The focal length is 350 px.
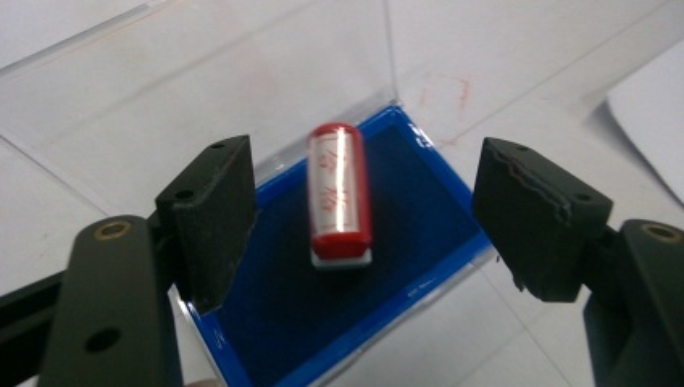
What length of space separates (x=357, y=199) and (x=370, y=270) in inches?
1.50

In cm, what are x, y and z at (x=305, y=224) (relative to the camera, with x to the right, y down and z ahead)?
(-1.7, 1.4, 16.0)

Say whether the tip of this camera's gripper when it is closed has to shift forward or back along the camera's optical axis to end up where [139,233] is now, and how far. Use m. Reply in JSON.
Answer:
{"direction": "back", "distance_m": 0.034}

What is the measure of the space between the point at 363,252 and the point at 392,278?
0.027 meters

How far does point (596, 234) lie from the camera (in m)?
0.077

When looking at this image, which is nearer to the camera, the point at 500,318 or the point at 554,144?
the point at 500,318

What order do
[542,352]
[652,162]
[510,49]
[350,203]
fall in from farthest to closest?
1. [510,49]
2. [652,162]
3. [542,352]
4. [350,203]

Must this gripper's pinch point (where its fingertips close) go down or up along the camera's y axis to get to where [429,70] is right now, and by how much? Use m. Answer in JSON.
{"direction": "up", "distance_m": 0.068}

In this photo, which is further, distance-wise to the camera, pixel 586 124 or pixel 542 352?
pixel 586 124

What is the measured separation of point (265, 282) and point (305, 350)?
3.3 centimetres

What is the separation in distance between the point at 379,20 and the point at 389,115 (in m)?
0.079

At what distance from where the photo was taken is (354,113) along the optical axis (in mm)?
194

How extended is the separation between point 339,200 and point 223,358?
0.081 m

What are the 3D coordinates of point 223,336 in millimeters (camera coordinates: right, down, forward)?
(-49, 59, 144)

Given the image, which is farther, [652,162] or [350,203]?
[652,162]

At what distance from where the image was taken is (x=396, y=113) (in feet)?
0.575

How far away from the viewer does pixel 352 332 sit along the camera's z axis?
144 millimetres

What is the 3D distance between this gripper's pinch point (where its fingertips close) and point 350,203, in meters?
0.024

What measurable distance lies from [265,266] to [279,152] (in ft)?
0.206

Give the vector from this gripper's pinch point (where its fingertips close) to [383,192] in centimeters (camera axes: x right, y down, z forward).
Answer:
(1.4, 0.4, 5.7)

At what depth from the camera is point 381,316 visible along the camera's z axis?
0.478 feet

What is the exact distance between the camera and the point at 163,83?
7.81 inches

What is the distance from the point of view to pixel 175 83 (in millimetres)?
199

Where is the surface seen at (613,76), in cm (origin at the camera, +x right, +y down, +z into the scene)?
(15.9, -6.9, 20.3)

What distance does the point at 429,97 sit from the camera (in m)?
0.198

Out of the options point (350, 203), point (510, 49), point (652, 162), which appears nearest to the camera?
point (350, 203)

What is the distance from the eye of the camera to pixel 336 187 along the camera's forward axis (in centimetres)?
13.1
